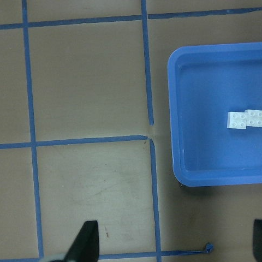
in-hand camera vertical offset from the gripper axis to the blocks at column 246, row 119 = up: 4.6 cm
the blocks at column 246, row 119 depth along approach from the fingertips = 33.7 cm
the blocks at column 246, row 119 left-right relation to gripper = right
Own-frame vertical gripper shift toward the tray at column 174, row 108 = up
forward end effector travel left to the tray at column 174, row 108 = 32.9 cm
